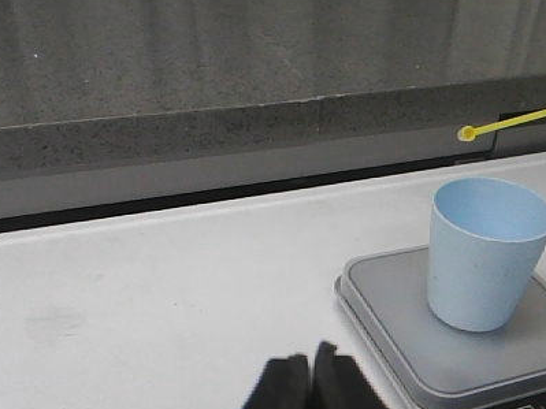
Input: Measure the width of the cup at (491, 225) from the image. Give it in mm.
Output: Best guess: 67 millimeters.
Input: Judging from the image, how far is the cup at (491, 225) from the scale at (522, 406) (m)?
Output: The distance is about 0.121 meters.
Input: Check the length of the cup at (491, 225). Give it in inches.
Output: 4.0 inches.
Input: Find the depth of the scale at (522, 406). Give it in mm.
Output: 416 millimeters from the camera.
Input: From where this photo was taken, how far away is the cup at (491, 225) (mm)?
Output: Roughly 457 millimeters from the viewpoint.
